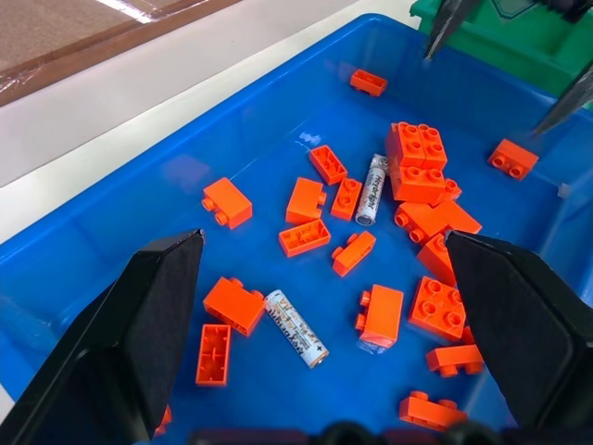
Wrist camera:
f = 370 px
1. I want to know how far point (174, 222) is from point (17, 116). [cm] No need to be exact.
Somewhere around 17cm.
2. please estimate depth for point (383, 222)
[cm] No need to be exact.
Somewhere near 25cm.
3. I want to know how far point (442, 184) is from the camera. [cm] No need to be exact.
Point (442, 184) sits about 24cm away.
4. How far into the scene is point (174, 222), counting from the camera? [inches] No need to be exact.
9in from the camera.
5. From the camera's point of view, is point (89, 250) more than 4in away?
yep
